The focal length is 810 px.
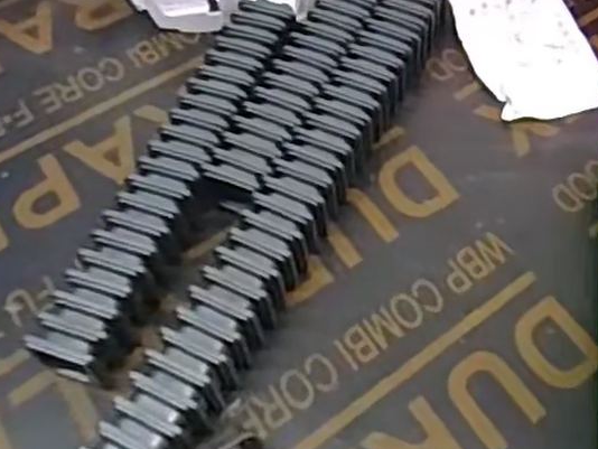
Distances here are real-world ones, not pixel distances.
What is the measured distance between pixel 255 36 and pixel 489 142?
0.413 ft

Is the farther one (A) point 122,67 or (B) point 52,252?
(A) point 122,67

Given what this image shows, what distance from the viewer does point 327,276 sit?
1.184 feet

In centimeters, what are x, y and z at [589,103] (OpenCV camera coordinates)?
(14.5, -5.9, 38.4)

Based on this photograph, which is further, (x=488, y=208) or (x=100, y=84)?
(x=100, y=84)

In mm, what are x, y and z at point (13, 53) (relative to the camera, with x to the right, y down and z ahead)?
(-144, -90, 444)

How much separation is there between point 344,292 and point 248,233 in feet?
0.161

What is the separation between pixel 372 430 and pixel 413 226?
90mm

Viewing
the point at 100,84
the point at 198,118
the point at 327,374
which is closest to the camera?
the point at 327,374

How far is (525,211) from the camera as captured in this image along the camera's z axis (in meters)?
0.364

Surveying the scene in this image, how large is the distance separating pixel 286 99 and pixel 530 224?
12.6 cm

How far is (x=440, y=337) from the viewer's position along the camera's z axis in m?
0.341

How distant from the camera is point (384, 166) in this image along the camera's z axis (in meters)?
0.384

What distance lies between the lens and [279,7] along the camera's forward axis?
0.408m

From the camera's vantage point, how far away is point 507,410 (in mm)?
323

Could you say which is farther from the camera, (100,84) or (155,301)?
(100,84)

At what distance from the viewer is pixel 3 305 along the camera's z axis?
372 mm

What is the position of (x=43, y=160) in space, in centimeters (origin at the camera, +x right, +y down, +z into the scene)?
(-11.6, -3.2, 40.6)

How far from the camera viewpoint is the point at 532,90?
39.1 centimetres

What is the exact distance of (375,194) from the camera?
37.7 centimetres

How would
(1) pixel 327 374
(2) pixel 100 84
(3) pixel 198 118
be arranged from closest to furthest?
(1) pixel 327 374 → (3) pixel 198 118 → (2) pixel 100 84

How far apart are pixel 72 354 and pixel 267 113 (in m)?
0.125
